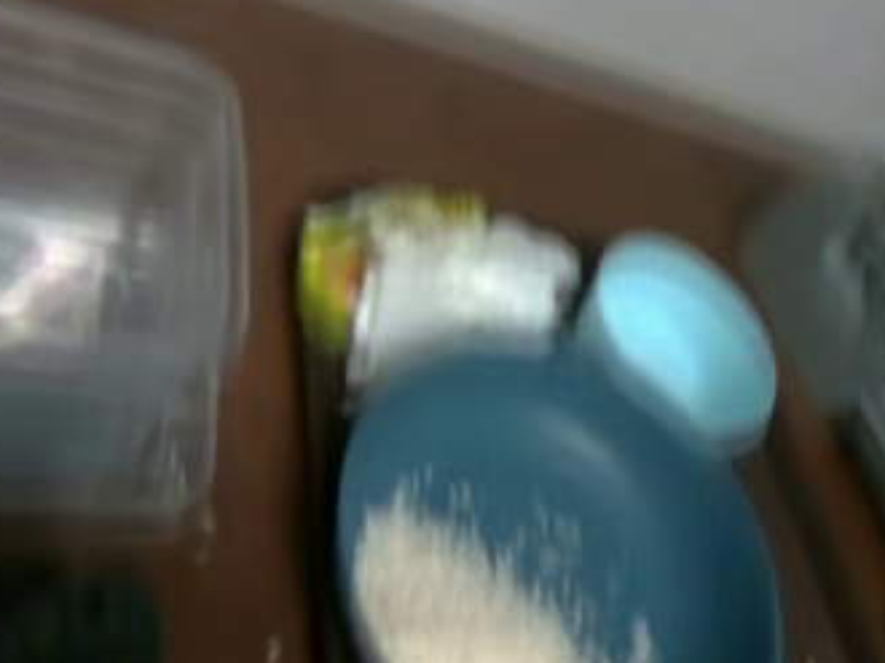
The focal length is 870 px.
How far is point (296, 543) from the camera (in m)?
0.34
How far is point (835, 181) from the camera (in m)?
0.59
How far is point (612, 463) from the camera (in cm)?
43.0
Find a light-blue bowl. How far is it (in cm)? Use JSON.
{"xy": [669, 326], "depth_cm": 52.1}
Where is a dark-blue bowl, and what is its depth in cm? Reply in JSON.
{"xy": [508, 425], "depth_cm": 41.5}
